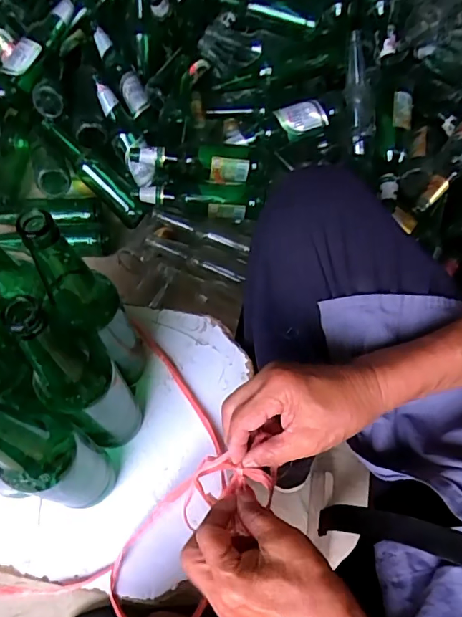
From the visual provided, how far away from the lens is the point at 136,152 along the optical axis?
0.899 metres

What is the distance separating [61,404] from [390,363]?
27.2 cm

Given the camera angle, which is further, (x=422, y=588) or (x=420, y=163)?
(x=420, y=163)

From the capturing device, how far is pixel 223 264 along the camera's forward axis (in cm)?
91.6

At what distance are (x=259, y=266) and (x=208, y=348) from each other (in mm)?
134

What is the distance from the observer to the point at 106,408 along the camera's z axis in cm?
44.6

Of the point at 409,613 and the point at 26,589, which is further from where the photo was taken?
the point at 26,589

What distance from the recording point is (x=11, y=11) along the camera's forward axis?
1029 millimetres

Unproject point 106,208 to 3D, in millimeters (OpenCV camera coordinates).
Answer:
(-254, -196, 973)

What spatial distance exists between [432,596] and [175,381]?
333 mm

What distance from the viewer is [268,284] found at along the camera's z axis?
50.2cm

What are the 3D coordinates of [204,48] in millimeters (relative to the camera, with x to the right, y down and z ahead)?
(-54, -494, 972)

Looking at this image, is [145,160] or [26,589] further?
[145,160]

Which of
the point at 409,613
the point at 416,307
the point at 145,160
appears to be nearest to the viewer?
the point at 409,613

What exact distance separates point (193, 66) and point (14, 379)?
0.797 m

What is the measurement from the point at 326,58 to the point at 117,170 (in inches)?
18.33

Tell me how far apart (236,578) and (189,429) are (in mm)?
233

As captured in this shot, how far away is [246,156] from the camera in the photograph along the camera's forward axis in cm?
92.2

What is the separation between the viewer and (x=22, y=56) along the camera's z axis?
97.0 centimetres

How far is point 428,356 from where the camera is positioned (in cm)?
37.9

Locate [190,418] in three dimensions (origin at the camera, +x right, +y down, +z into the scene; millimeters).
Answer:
(-47, 128, 526)

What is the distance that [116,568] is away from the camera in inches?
17.59

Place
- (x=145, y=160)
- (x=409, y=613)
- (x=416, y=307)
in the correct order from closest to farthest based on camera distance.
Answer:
(x=409, y=613), (x=416, y=307), (x=145, y=160)
